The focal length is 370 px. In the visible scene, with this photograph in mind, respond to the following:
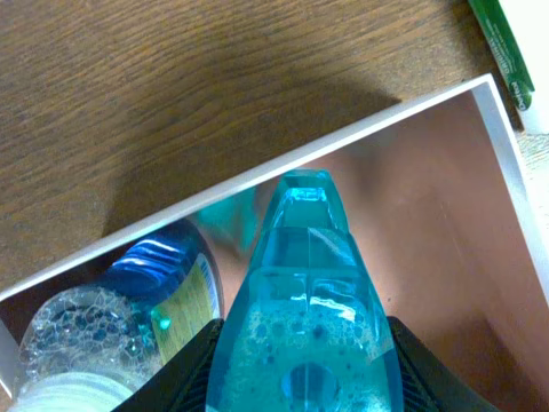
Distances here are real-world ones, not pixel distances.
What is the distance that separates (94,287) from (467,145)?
15.1cm

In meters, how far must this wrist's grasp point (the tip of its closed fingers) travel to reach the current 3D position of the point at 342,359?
0.028

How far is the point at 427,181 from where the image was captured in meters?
0.204

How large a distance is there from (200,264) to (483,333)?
0.174 meters

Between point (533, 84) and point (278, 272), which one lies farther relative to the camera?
point (533, 84)

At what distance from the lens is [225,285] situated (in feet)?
0.735

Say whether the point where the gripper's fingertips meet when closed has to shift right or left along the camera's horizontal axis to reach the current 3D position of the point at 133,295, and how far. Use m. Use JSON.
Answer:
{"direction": "left", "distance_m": 0.056}

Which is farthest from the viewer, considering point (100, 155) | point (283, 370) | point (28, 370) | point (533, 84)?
point (100, 155)

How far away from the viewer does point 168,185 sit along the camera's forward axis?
21.6 centimetres

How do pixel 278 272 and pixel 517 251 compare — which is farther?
pixel 517 251

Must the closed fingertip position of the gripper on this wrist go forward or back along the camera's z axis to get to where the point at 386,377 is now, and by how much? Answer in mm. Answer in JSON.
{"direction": "back", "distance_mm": 26}

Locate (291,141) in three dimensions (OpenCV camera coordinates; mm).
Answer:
(10, -36, 207)

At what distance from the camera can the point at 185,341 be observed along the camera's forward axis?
145mm

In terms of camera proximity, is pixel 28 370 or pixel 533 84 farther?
pixel 533 84

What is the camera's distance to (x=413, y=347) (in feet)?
0.238

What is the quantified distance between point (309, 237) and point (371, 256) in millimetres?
135

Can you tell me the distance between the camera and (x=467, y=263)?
20.8 cm

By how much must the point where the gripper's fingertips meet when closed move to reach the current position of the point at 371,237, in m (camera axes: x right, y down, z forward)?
(0.049, -0.016, 0.118)

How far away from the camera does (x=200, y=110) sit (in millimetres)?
207

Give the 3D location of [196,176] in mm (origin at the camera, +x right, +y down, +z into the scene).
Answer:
(-44, -16, 214)

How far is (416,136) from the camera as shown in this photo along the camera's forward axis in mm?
200

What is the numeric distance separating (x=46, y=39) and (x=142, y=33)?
0.167ft

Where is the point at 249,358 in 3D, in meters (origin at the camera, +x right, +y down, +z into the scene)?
(-0.004, 0.028, 0.069)

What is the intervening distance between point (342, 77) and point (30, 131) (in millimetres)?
174

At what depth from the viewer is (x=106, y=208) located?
221mm

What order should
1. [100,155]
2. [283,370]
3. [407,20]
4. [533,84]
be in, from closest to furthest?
[283,370]
[533,84]
[407,20]
[100,155]

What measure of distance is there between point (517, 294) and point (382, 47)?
0.141m
